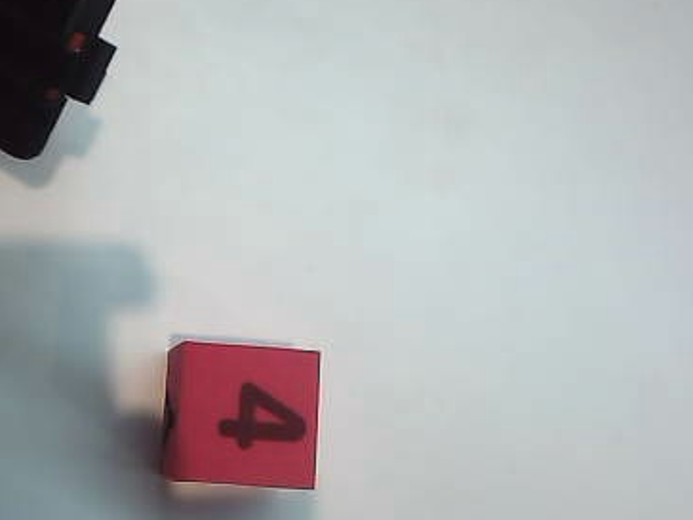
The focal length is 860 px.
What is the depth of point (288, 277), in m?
0.369
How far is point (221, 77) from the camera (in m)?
0.376
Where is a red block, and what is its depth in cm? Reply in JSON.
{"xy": [238, 400], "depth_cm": 30.7}
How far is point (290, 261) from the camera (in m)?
0.370
